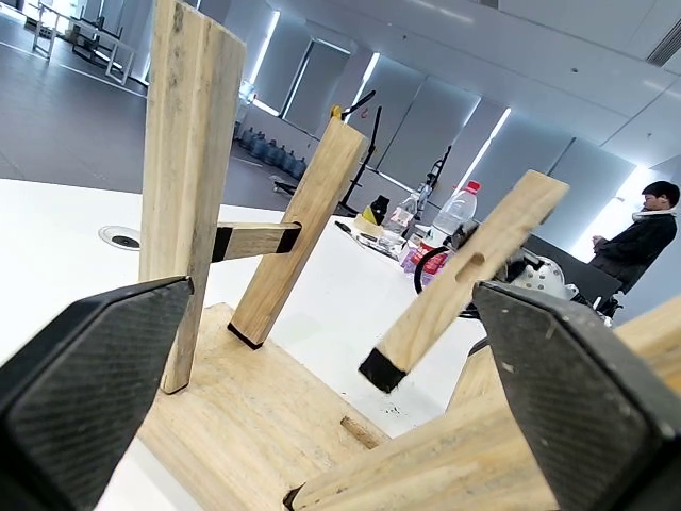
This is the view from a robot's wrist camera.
From where this photo was taken, how far away is point <464, 415>?
Answer:
12 cm.
So how far away from us is point <133, 429> in this picture?
Answer:
About 7 cm.
From the camera, how far is point <275, 364>?
Answer:
Point <275, 364> sits about 31 cm away.
From where the camera is, is point <497, 355> the more distant one compared to point <225, 380>?
Answer:
no
Which is closer: point <112, 324>, point <258, 374>?
Answer:
Should be point <112, 324>.
how far between point <112, 324> and point <275, 364>
Answer:
Somewhere around 26 cm.
